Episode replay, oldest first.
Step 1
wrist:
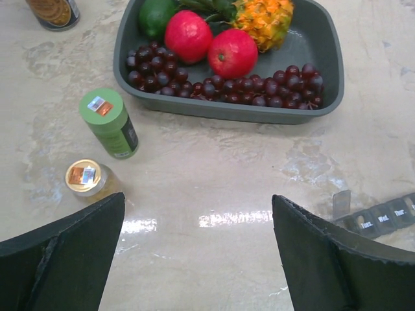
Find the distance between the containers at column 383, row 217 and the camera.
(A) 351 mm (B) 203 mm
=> (A) 351 mm
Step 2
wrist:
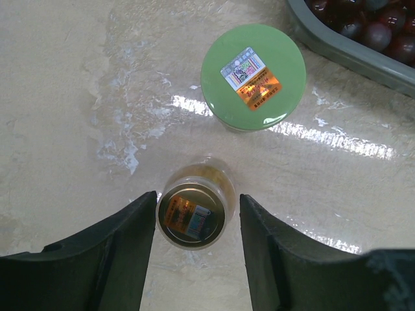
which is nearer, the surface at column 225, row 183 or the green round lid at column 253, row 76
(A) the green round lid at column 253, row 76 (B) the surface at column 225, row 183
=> (A) the green round lid at column 253, row 76
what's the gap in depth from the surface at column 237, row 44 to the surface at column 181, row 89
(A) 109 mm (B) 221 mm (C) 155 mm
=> (A) 109 mm
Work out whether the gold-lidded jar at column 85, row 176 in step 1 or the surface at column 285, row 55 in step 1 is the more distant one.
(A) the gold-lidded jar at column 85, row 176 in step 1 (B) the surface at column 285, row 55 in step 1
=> (B) the surface at column 285, row 55 in step 1
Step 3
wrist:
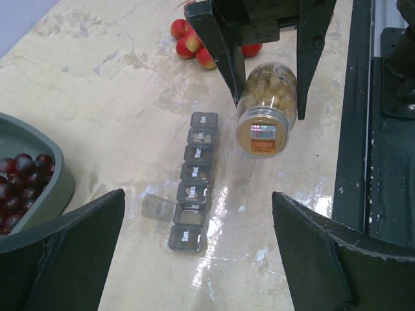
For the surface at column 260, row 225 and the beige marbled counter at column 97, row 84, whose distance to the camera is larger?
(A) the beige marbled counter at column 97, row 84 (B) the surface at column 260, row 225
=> (A) the beige marbled counter at column 97, row 84
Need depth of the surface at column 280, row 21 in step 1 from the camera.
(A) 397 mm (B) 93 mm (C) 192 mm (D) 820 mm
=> (A) 397 mm
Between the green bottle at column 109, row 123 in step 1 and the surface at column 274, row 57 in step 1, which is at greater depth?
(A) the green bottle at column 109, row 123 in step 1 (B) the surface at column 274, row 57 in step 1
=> (B) the surface at column 274, row 57 in step 1
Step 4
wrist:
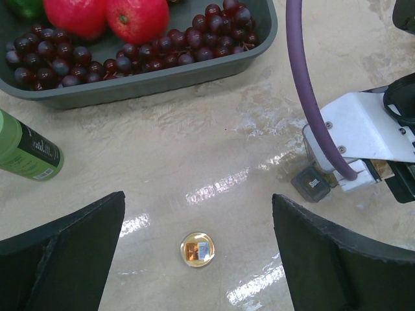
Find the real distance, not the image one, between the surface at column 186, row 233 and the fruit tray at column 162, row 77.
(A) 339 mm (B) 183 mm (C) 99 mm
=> (B) 183 mm
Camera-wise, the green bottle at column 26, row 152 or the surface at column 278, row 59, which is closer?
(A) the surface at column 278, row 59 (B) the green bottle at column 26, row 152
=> (B) the green bottle at column 26, row 152
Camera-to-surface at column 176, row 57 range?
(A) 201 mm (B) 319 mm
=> (B) 319 mm
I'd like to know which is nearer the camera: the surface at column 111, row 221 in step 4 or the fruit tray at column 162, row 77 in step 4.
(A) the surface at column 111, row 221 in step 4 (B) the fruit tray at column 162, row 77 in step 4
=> (A) the surface at column 111, row 221 in step 4
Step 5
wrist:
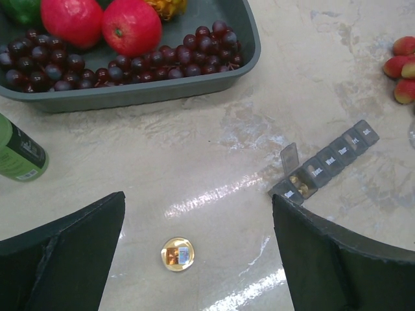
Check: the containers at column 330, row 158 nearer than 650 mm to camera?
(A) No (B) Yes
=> (B) Yes
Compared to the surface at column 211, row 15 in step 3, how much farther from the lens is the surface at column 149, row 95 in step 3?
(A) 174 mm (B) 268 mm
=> (B) 268 mm
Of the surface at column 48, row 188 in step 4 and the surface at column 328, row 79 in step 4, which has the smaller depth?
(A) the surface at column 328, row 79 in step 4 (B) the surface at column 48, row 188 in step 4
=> (B) the surface at column 48, row 188 in step 4
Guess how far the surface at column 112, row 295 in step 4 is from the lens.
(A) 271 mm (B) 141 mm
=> (A) 271 mm
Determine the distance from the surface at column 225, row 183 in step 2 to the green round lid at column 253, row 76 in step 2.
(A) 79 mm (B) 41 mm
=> (A) 79 mm
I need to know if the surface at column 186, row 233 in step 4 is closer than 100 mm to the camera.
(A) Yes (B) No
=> (B) No
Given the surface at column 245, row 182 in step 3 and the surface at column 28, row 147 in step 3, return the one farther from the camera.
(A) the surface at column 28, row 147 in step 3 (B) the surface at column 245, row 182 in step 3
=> (A) the surface at column 28, row 147 in step 3
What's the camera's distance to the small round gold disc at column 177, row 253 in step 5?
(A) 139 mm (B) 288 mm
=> (B) 288 mm
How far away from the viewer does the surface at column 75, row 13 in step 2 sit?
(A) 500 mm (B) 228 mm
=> (B) 228 mm
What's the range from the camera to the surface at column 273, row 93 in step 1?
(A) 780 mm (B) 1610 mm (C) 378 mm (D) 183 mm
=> (C) 378 mm
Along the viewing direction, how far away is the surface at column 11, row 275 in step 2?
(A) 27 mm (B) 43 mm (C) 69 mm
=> (B) 43 mm
